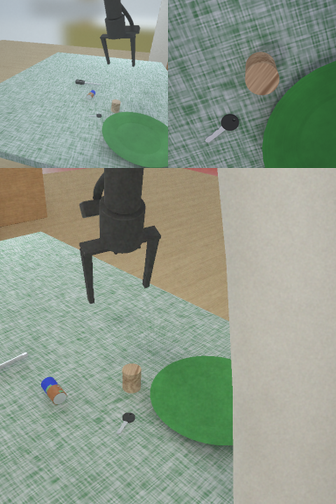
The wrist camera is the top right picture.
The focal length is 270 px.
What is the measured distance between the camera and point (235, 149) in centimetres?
34.4

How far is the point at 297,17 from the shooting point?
28.3 cm

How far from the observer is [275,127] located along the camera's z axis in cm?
31.5

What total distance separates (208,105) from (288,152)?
0.378ft

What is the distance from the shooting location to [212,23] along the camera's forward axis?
0.285 metres

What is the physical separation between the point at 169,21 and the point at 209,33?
1.66 inches

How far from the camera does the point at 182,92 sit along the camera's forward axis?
31.3 cm

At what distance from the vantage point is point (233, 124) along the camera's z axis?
326 millimetres

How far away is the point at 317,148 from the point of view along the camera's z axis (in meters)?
0.340

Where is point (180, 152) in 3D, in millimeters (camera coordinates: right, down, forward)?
(-89, 87, 344)

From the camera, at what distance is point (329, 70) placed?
0.947 ft

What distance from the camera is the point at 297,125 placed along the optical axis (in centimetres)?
32.3

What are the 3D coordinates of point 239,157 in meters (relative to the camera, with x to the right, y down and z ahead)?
(-0.016, 0.095, 0.348)

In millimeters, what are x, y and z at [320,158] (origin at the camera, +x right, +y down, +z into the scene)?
(90, 98, 346)

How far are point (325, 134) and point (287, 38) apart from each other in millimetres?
133
